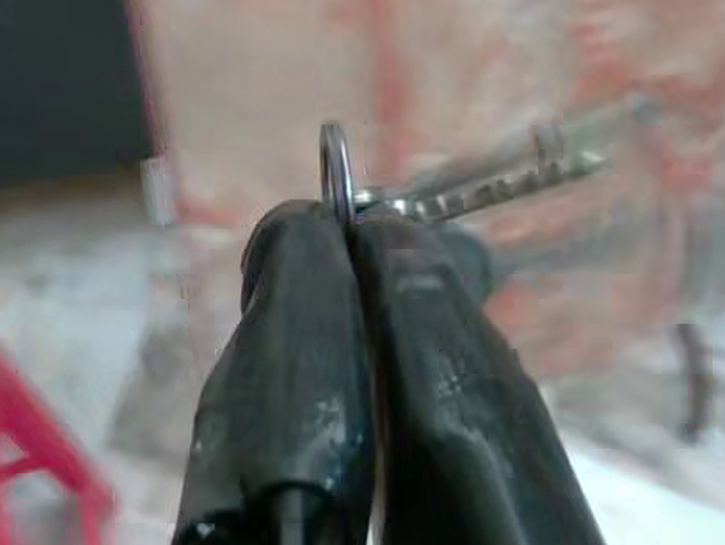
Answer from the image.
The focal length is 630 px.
- how far away is the spot at (425, 47) from the camera in this shot
Give it in millimeters. Reply in plain English.
- From the lens, the spot at (425, 47) is about 383 mm away.
- From where this photo was taken, how far away is the spot at (255, 164) in millimeters? Reply in plain English.
- The spot at (255, 164) lies at roughly 375 mm from the camera.
- Say which is more distant from the camera: the spot at (196, 55) or the spot at (486, 42). Reply in plain English.
- Checking the spot at (196, 55) against the spot at (486, 42), the farther from the camera turns out to be the spot at (486, 42).
- distance from camera to the spot at (162, 101) in millimeters? Reply in plain English.
- The distance between the camera and the spot at (162, 101) comes out to 325 mm.
- How far is the spot at (570, 58) from me, looking through this camera in millimeters? Reply in plain English.
- The spot at (570, 58) is at a depth of 446 mm.
- How far is it from the spot at (570, 58) over to the spot at (196, 55) in millimeters? Reply in plain English.
- A string stretched from the spot at (570, 58) to the spot at (196, 55) would measure 268 mm.
